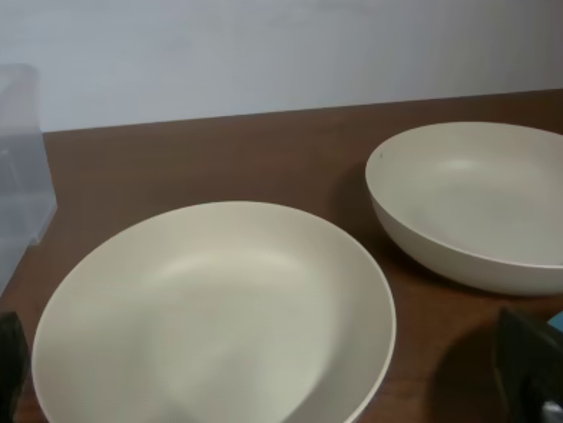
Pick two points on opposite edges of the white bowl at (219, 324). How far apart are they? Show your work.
Real size ~ 19.9 cm
Opposite edges: (43, 314), (394, 314)
Apparent size = 394 - 43 = 351 px
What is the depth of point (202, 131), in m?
0.594
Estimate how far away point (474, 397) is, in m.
0.255
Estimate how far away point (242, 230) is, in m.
0.349
